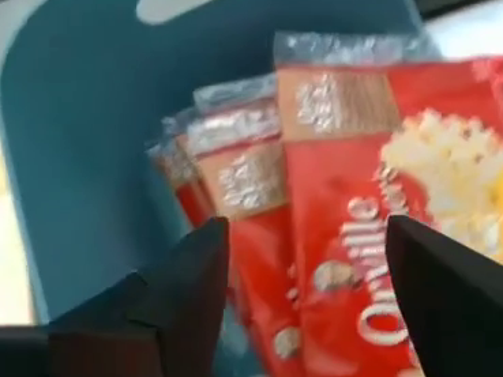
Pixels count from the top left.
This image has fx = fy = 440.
1. Lateral offset direction of the top bag at x=430, y=176 relative to the TCP: left or right? Reply in plain English.
With respect to the fingers, the top bag at x=430, y=176 is located on the right.
2. How much more forward travel do the fingers need to be level with the top bag at x=430, y=176? Reply in plain English.
The approach-axis offset between the TCP and the top bag at x=430, y=176 is 5.2 centimeters.
